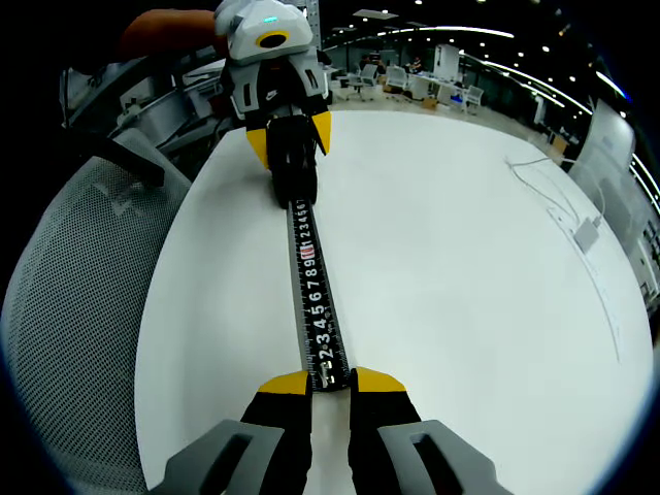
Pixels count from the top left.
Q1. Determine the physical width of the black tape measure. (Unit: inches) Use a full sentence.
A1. The breadth of the black tape measure is about 0.8 in.

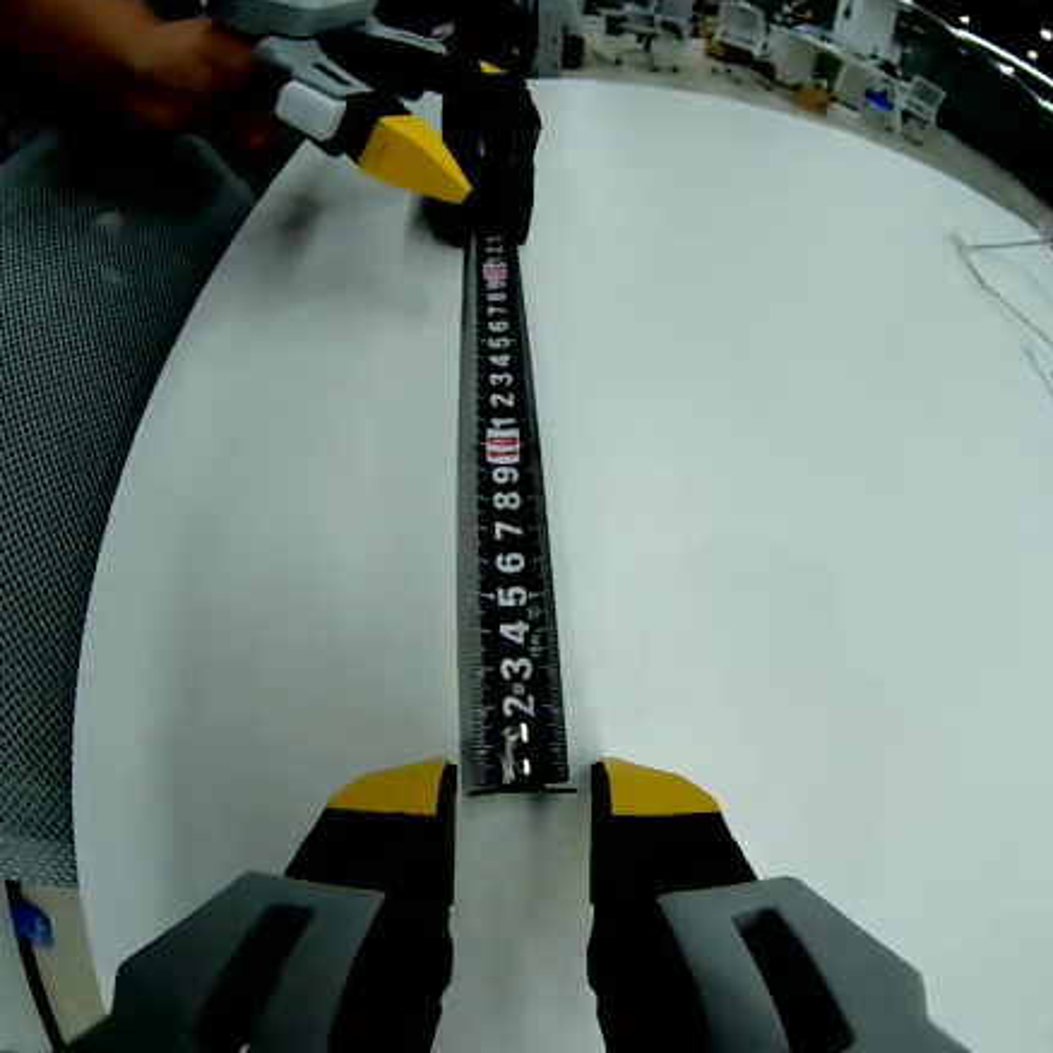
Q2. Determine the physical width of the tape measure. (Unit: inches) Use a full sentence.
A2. The breadth of the tape measure is about 1.0 in.

